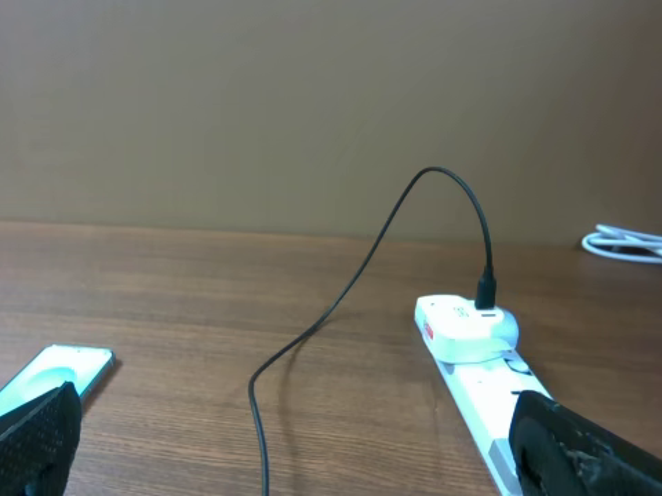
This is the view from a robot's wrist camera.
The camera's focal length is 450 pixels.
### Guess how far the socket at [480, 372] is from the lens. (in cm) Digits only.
35.4

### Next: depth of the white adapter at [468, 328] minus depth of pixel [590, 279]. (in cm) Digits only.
-20.5

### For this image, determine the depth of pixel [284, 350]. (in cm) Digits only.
40.7

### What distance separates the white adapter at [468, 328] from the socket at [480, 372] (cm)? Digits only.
3.5

